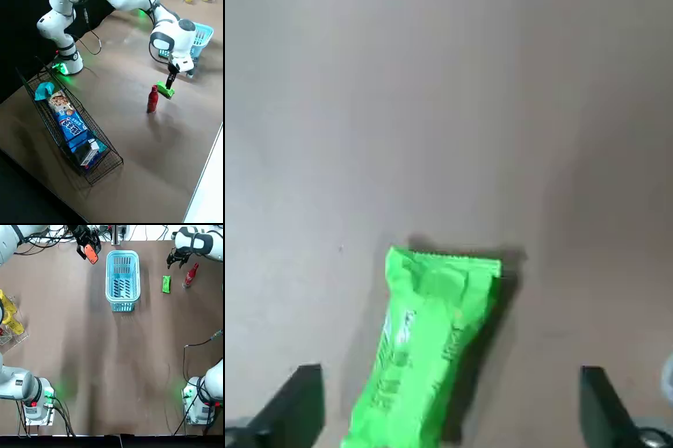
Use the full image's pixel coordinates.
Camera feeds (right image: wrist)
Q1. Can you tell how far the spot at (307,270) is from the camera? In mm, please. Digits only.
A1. 263

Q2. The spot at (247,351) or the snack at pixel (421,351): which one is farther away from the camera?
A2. spot at (247,351)

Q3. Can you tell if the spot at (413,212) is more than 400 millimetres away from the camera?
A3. No

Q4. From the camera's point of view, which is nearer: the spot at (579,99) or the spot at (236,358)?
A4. spot at (579,99)

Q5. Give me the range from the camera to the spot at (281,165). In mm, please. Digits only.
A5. 254

